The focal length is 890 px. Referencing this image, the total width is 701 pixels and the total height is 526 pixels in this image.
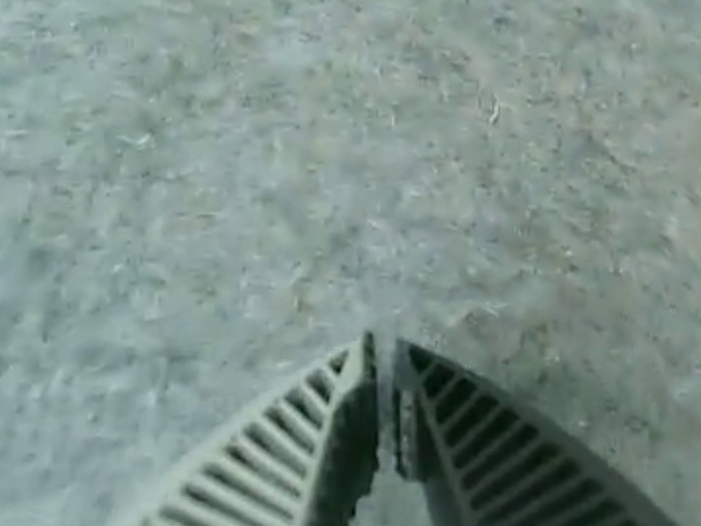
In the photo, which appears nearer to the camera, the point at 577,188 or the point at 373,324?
the point at 373,324

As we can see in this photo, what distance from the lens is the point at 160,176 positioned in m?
0.256

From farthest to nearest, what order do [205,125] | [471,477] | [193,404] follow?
[205,125] > [193,404] > [471,477]

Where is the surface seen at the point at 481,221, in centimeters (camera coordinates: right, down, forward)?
(3.8, -1.2, 25.8)

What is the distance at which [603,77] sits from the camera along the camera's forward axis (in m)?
0.284

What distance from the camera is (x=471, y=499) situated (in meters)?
0.100

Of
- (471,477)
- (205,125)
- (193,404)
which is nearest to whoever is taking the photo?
(471,477)

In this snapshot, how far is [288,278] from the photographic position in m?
0.246

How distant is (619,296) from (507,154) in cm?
5.5

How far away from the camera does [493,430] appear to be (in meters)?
0.112

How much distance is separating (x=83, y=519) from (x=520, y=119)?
0.165m

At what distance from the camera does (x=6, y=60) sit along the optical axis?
0.269 m

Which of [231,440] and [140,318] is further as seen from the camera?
[140,318]

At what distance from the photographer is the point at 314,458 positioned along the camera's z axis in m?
0.108

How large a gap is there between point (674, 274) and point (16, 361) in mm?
180

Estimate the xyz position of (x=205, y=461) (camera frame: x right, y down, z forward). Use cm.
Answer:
(-1.6, 2.3, 10.6)

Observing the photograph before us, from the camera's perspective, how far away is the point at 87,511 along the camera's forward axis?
218 mm

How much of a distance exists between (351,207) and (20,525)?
0.372 feet

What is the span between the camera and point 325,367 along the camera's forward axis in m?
0.128

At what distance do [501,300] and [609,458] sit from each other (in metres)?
0.051

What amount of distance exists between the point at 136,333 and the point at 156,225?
0.031 m

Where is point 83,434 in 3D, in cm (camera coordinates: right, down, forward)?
(-6.4, 4.1, 22.6)
